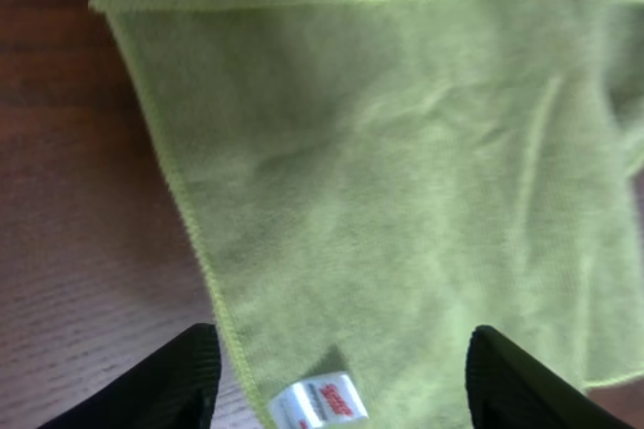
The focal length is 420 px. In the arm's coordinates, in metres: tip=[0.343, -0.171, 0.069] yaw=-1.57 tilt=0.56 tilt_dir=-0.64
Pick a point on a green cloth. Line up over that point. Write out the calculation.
Green cloth: pixel (406, 110)
Spot straight below the gripper: (270, 279)
Gap right in the picture ~ 0.056 m
Gap up in the picture ~ 0.069 m
Picture right, in the arm's axes = (cos(yaw), sin(yaw)) = (cos(-1.57), sin(-1.57)) = (0.001, -1.000)
Picture up, in the arm's axes = (-sin(yaw), cos(yaw)) = (1.000, 0.001)
Move = gap right * picture right + gap up * picture up = 0.056 * (0.001, -1.000) + 0.069 * (1.000, 0.001) = (0.069, -0.056) m
Goal = tip + move = (0.343, -0.171) + (0.069, -0.056) = (0.412, -0.227) m
Distance to move = sqrt(0.069**2 + (-0.056)**2) = 0.089 m
Lined up to begin with (within 0.02 m)? 0.089 >= 0.02, so no
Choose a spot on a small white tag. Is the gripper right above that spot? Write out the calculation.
Small white tag: pixel (317, 403)
Spot straight below the gripper: (270, 279)
Gap right in the picture ~ 0.019 m
Gap up in the picture ~ -0.052 m
Picture right, in the arm's axes = (cos(yaw), sin(yaw)) = (cos(-1.57), sin(-1.57)) = (0.001, -1.000)
Picture up, in the arm's axes = (-sin(yaw), cos(yaw)) = (1.000, 0.001)
Move = gap right * picture right + gap up * picture up = 0.019 * (0.001, -1.000) + (-0.052) * (1.000, 0.001) = (-0.052, -0.019) m
Goal = tip + move = (0.343, -0.171) + (-0.052, -0.019) = (0.291, -0.190) m
Distance to move = sqrt((-0.052)**2 + (-0.019)**2) = 0.055 m
Lined up (within 0.02 m)? 0.055 >= 0.02, so no
